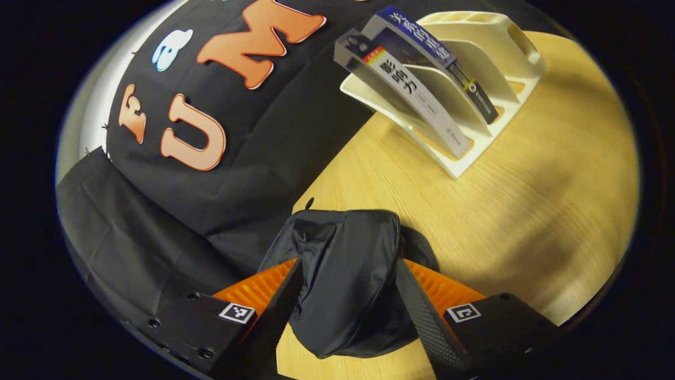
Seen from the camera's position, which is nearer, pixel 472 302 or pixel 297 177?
pixel 472 302

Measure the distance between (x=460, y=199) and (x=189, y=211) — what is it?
1.08 m

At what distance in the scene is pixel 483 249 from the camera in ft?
0.52

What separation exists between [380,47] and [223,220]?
0.98m

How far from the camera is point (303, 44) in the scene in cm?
44.4

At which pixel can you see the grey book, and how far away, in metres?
(411, 95), 0.196 metres

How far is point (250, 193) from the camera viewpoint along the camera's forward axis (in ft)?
2.56

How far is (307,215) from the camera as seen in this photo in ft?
1.48

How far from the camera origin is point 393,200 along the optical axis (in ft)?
1.10

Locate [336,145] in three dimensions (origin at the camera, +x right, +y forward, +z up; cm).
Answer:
(-0.3, 70.6, 18.7)

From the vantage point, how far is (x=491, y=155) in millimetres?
199

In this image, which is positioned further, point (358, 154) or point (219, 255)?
point (219, 255)

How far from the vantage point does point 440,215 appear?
0.769 ft

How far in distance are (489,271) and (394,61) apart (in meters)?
0.28

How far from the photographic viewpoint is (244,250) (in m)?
0.92

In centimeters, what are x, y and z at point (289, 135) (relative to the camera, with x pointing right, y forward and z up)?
(-17.2, 65.2, 21.7)

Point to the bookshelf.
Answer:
(505, 43)

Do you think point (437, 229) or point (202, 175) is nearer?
point (437, 229)

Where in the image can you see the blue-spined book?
(423, 37)

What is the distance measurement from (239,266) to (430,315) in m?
1.11
